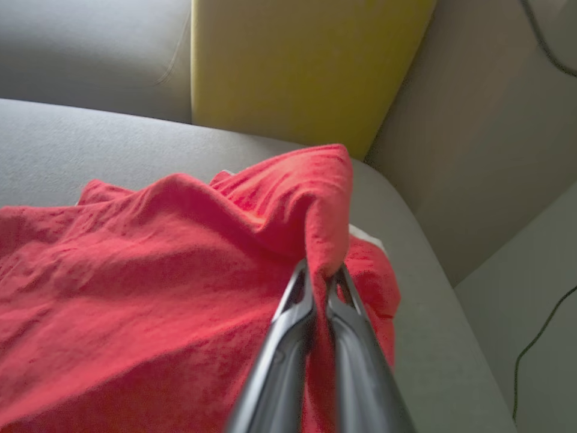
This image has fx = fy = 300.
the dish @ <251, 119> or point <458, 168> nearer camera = No dish visible
the grey sofa seat @ <20, 126> z distance from camera (cm) = 31.4
point <285, 17> depth (cm) = 37.6
